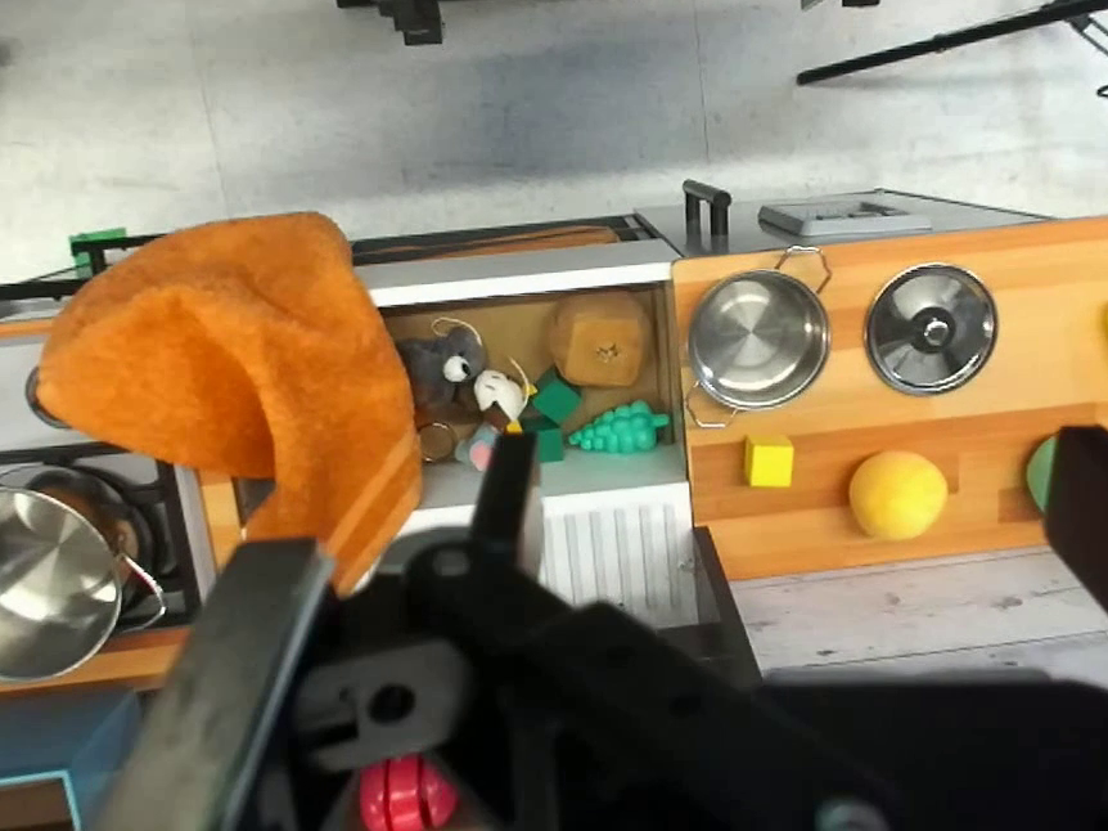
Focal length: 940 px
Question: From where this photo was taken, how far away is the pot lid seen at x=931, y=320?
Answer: 669 mm

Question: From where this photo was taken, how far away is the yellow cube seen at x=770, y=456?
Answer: 667 mm

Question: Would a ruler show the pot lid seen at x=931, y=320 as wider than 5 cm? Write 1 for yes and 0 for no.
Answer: 1

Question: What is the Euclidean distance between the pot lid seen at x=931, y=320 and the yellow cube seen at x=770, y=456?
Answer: 149 mm

